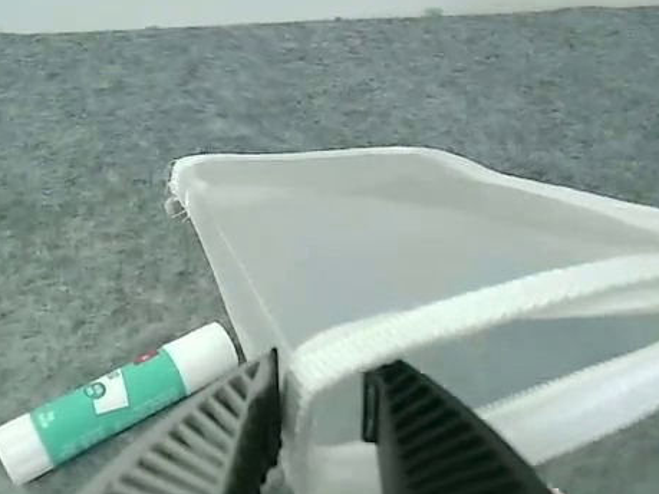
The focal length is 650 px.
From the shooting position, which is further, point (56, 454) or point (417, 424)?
point (56, 454)

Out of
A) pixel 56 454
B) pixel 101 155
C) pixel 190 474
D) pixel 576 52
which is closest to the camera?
pixel 190 474

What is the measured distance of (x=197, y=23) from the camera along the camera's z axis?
43.6 centimetres

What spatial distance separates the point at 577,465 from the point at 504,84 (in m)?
0.265

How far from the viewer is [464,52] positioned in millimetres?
438

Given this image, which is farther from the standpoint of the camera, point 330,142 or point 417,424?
point 330,142

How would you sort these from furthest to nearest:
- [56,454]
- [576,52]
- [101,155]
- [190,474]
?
1. [576,52]
2. [101,155]
3. [56,454]
4. [190,474]

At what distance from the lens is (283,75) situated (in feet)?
1.317

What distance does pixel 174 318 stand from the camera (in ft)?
0.886

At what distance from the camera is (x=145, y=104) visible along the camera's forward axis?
366mm

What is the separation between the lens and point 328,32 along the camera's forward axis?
439 millimetres

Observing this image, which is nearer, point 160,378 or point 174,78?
point 160,378

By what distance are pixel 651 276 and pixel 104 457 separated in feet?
0.616

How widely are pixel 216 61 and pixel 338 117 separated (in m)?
0.088

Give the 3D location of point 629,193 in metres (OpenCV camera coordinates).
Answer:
(0.162, -0.029, 0.347)

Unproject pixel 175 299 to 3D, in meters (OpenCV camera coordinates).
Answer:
(-0.065, 0.022, 0.278)

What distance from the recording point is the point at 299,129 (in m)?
0.365

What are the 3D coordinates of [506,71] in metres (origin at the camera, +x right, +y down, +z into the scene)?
(0.116, -0.116, 0.426)

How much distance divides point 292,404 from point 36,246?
213 mm

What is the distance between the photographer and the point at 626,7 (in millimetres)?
485

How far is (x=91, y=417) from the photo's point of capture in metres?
0.221

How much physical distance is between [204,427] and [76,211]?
23.4 cm

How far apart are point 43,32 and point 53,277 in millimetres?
207
